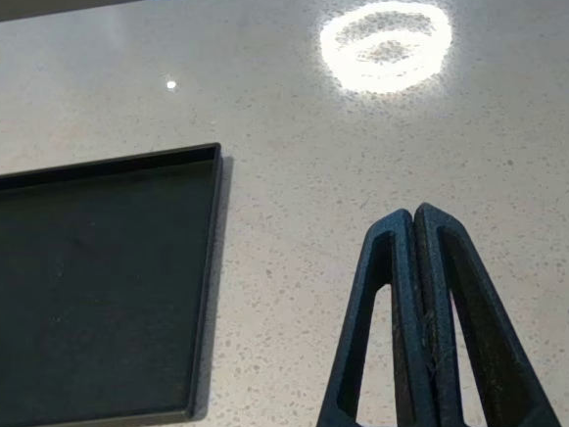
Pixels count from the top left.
What's the camera's distance to the spot at pixel (162, 31)?
(1) 145 cm (2) 73 cm
Answer: (2) 73 cm
What distance is the spot at pixel (539, 243) from the camera at?
(1) 28 cm (2) 41 cm
Answer: (2) 41 cm
Depth reading at the spot at pixel (29, 88)?
(1) 101 cm (2) 69 cm
Answer: (2) 69 cm
